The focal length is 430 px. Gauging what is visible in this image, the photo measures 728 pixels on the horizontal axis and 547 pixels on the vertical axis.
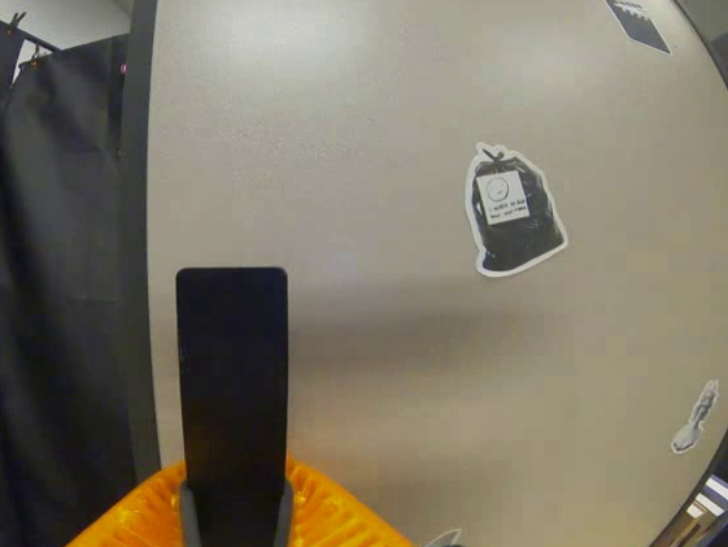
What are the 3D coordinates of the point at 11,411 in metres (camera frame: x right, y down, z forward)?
(-0.664, 0.324, 0.555)

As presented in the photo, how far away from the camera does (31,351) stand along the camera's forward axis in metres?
0.61

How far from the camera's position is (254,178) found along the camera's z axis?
0.15 meters

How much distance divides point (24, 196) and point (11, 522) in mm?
881

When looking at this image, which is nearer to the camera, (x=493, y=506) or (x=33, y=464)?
(x=493, y=506)

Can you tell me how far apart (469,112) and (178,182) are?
12.0 centimetres

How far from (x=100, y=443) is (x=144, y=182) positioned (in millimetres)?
767

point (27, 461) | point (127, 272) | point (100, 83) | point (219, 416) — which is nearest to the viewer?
point (219, 416)

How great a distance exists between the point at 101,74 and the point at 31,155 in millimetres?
300

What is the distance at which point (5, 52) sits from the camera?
2.015ft

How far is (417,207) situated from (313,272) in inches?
1.84

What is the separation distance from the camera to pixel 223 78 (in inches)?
5.73

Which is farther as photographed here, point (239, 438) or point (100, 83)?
point (100, 83)

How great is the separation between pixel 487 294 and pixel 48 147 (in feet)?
3.30

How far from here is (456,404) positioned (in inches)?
6.15

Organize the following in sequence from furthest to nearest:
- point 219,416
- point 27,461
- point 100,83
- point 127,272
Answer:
point 100,83, point 27,461, point 127,272, point 219,416

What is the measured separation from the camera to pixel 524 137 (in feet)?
0.51

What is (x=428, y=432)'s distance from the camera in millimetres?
156

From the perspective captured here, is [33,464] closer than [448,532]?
No

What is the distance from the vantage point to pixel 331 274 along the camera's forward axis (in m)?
0.15

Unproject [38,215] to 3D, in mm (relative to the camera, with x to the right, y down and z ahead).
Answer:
(-670, -146, 668)

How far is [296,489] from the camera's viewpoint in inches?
4.60

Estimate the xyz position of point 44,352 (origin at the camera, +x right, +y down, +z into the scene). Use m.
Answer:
(-0.606, 0.184, 0.620)
